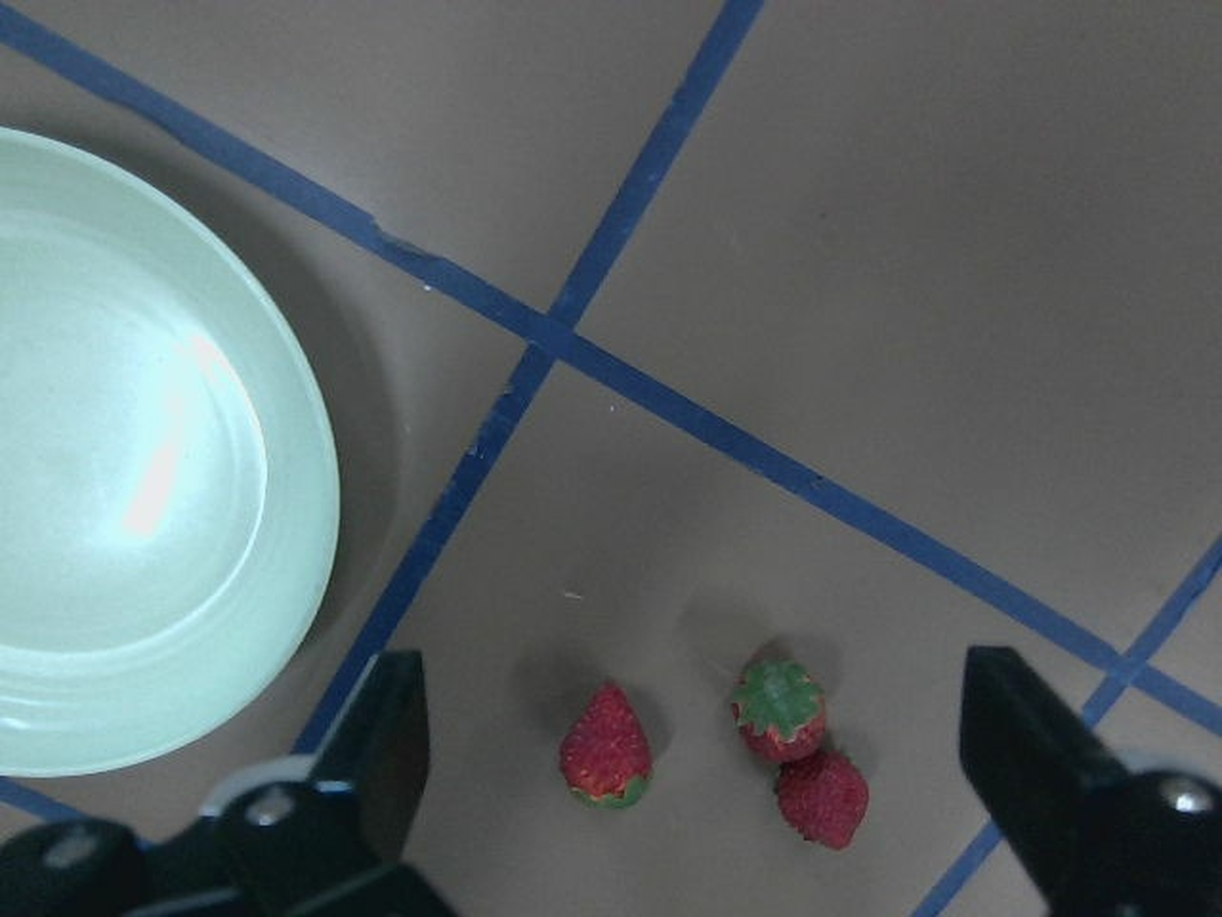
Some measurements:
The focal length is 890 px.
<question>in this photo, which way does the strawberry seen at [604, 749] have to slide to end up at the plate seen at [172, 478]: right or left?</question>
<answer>Left</answer>
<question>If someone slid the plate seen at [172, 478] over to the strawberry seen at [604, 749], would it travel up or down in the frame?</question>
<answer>Down</answer>
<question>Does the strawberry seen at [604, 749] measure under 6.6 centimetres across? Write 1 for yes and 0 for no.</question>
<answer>1</answer>
